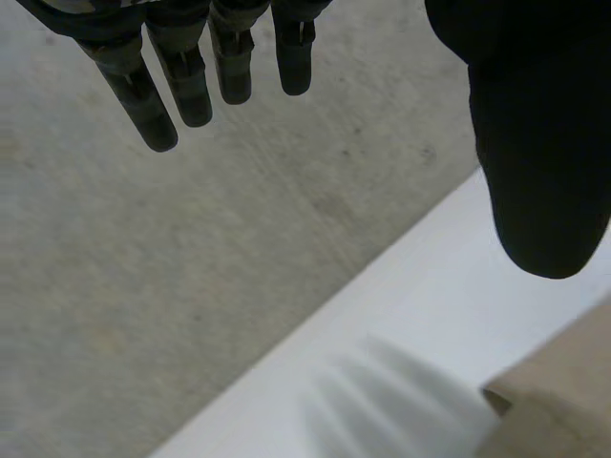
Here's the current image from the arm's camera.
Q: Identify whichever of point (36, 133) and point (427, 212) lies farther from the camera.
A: Point (427, 212)
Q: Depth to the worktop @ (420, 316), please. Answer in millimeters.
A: 335 millimetres
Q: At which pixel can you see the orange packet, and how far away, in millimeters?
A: I don't see an orange packet.
